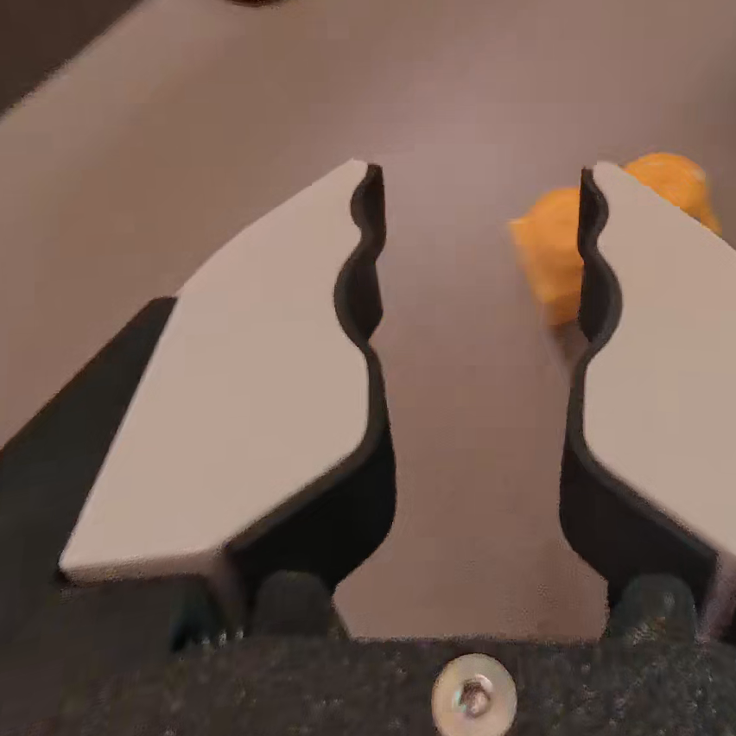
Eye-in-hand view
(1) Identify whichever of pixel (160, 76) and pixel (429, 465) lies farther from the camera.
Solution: Pixel (160, 76)
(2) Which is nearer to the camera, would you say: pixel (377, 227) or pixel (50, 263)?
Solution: Pixel (377, 227)
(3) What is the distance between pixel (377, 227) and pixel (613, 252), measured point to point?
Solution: 44 millimeters
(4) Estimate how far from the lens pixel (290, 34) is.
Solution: 308 millimeters
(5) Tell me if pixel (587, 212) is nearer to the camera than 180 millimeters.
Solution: Yes
